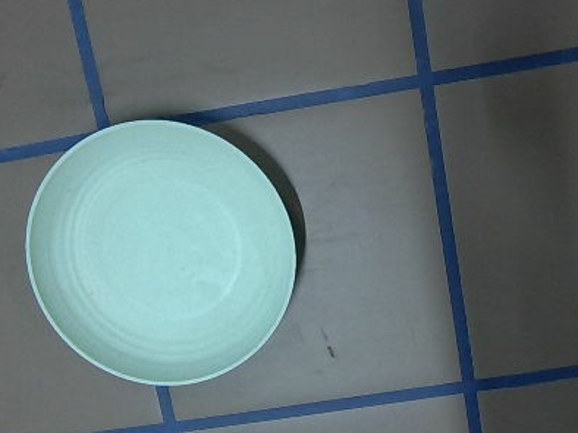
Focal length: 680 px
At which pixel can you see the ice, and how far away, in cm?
no ice in view
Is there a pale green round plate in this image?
yes
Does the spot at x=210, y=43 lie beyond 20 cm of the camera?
yes
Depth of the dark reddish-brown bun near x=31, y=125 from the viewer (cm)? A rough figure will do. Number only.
dark reddish-brown bun not visible
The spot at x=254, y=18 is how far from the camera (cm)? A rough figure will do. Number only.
50
